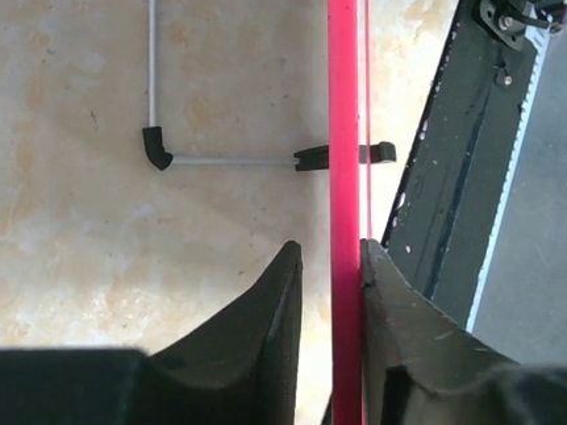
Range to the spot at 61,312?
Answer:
It's 312 millimetres away.
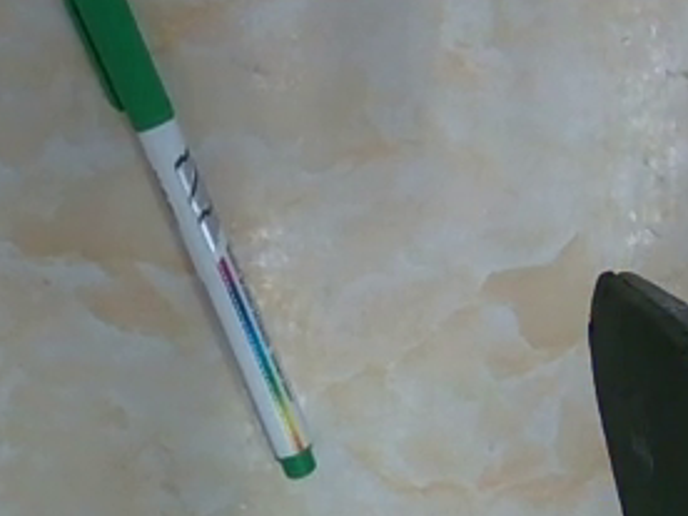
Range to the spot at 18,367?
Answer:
It's 277 millimetres away.
